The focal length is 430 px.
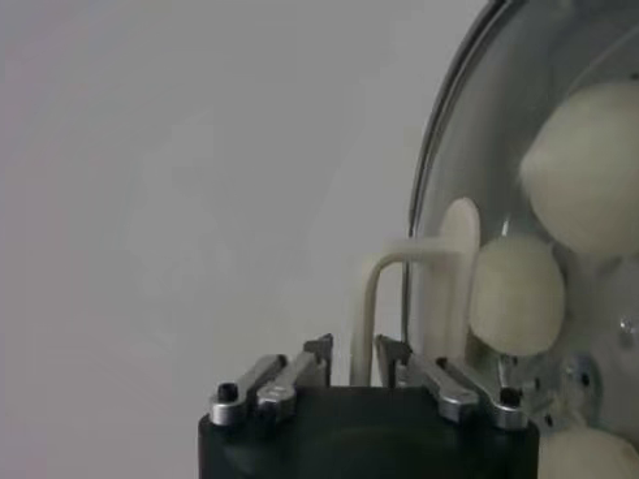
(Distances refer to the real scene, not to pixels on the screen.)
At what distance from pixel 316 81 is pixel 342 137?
6.6 centimetres

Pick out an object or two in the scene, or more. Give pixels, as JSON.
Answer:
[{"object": "cream loop handle", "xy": [371, 293]}]

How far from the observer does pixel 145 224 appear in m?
0.48

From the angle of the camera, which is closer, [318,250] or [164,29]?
[164,29]

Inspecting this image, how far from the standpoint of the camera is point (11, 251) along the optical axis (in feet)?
1.58

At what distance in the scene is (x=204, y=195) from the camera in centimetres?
47.9

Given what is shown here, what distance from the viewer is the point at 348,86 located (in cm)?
46.8

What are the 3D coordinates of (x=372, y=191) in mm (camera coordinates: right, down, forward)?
(63, -55, 500)

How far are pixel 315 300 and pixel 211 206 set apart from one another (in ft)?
0.54

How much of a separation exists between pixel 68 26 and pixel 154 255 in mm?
243

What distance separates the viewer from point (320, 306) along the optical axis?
1.724ft

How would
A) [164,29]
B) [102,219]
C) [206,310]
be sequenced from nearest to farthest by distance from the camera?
[164,29] < [102,219] < [206,310]

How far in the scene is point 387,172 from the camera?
495 millimetres

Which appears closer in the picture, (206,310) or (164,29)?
(164,29)

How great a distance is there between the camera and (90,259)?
0.49m

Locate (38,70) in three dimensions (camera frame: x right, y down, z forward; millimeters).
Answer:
(-281, -168, 439)

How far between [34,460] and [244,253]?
0.36 metres

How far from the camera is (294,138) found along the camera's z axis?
1.569 feet
